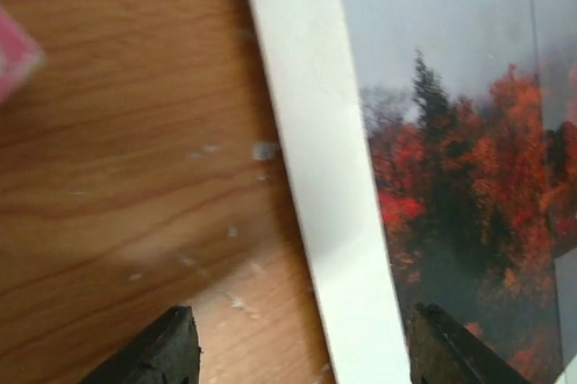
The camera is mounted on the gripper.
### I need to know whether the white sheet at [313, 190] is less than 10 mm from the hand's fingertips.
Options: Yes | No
No

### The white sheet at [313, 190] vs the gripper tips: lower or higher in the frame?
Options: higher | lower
higher

